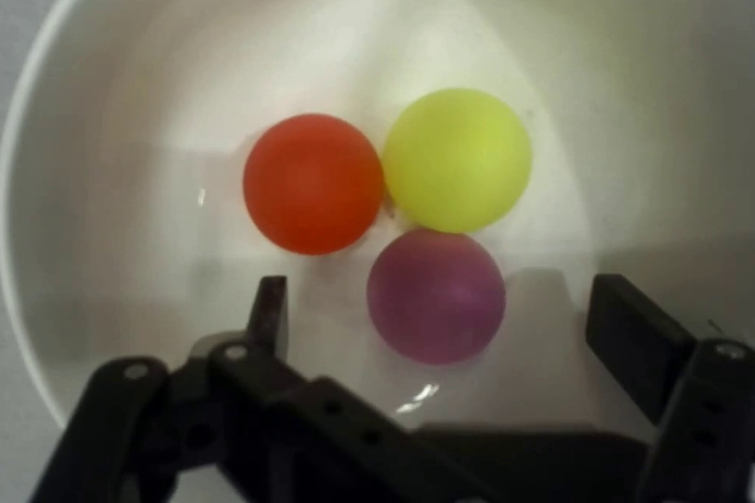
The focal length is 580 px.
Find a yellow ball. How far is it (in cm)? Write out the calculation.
Position in the image: (457, 153)
Opposite edges: (390, 193), (523, 126)
Size in the image = √((523 - 390)² + (193 - 126)²) = 149 px
Actual size ≈ 3.8 cm
Depth = focal length × actual size / size in the image = 580 × 3.8 / 149 = 14.8 cm
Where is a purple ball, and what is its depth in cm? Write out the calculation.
Position in the image: (436, 282)
Opposite edges: (367, 288), (504, 307)
Size in the image = √((504 - 367)² + (307 - 288)²) = 138 px
Actual size ≈ 3.7 cm
Depth = focal length × actual size / size in the image = 580 × 3.7 / 138 = 15.6 cm
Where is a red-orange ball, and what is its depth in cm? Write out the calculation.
Position in the image: (313, 188)
Opposite edges: (243, 184), (383, 184)
Size in the image = 383 - 243 = 140 px
Actual size ≈ 3.7 cm
Depth = focal length × actual size / size in the image = 580 × 3.7 / 140 = 15.3 cm
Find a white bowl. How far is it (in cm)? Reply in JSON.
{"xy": [641, 39], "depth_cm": 13.1}
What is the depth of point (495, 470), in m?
0.087
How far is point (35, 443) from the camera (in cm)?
22.4
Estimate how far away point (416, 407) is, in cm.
18.5
